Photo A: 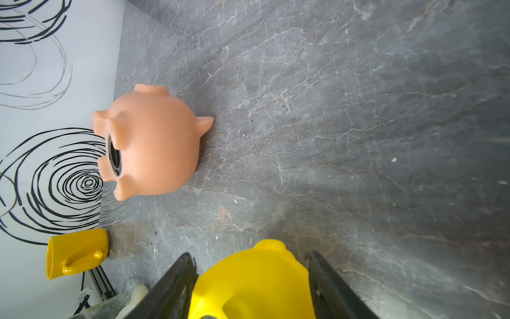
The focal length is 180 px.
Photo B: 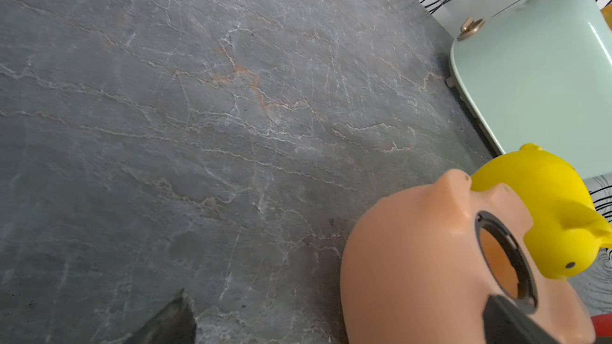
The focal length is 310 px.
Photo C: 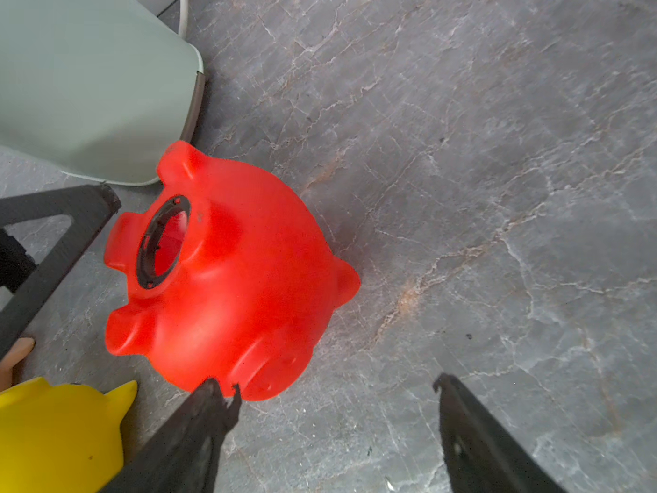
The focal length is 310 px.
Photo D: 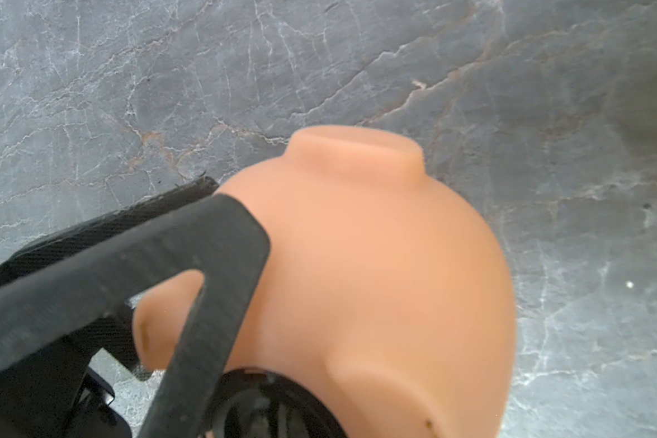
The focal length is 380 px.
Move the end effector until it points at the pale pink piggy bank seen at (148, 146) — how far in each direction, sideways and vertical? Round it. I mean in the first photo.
left 10 centimetres, then up 2 centimetres
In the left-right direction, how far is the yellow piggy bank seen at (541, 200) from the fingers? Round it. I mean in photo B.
right 17 centimetres
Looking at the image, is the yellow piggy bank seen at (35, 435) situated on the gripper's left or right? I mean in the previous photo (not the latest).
left
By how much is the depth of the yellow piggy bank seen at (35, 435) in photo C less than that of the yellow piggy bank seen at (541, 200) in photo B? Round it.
7 centimetres
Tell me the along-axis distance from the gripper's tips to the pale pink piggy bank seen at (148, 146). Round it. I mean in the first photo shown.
around 9 centimetres
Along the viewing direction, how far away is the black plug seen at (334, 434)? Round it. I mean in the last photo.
around 8 centimetres
